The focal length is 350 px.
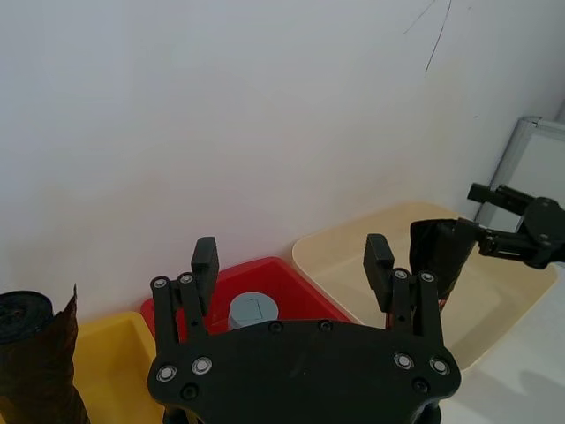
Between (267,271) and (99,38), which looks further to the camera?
(267,271)

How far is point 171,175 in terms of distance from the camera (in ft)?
1.088

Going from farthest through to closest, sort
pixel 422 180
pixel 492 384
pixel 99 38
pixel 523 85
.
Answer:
pixel 523 85 > pixel 422 180 > pixel 492 384 > pixel 99 38

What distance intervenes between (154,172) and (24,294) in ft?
0.459

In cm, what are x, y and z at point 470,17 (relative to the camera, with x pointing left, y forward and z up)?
(-27.2, 49.9, 28.8)

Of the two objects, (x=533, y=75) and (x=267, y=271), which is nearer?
(x=267, y=271)

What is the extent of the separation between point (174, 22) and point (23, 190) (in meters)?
0.174

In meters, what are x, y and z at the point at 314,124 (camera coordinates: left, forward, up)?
(-0.038, 0.413, 0.108)

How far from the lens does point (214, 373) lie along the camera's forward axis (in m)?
0.097

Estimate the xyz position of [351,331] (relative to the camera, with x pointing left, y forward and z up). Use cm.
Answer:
(-2.1, 10.9, -3.6)

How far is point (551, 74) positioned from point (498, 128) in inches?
7.84

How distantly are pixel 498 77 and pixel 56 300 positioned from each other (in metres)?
0.759

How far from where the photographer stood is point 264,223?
437 mm

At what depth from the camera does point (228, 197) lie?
0.384 meters

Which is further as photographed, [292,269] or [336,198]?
[336,198]

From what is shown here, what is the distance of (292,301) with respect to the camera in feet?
1.412

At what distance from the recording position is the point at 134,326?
33.6cm

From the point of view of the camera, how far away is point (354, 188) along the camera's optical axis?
1.704ft

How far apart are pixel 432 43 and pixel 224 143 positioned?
0.334 m

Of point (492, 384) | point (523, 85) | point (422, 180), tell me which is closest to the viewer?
point (492, 384)

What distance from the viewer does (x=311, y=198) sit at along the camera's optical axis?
1.541ft

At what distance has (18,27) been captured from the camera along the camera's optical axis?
8.70 inches

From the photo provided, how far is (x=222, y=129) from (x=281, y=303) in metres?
0.232
